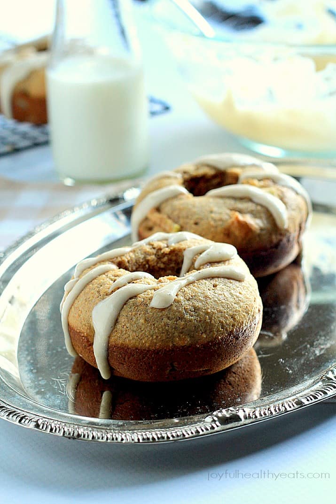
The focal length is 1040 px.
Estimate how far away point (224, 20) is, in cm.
72.6
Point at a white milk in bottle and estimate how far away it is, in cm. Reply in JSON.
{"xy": [98, 117], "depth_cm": 61.8}
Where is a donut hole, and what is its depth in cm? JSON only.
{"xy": [153, 260], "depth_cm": 44.7}
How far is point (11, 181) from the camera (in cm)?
64.4
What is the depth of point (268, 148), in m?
0.643
